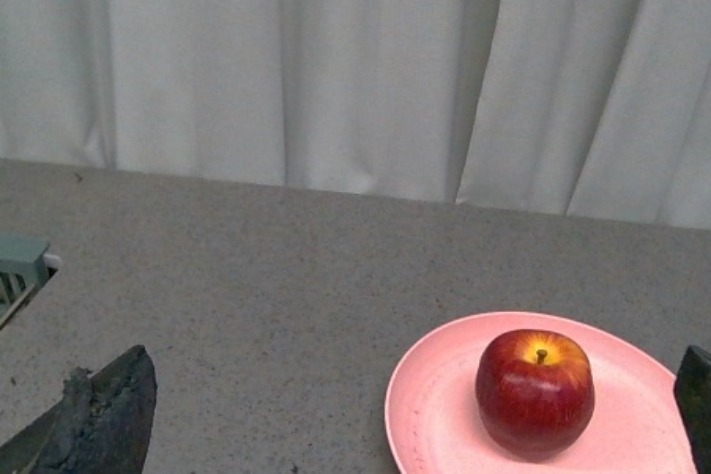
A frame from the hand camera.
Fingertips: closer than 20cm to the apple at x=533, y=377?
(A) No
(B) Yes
A
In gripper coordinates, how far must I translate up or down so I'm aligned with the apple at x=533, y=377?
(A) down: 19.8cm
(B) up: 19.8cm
A
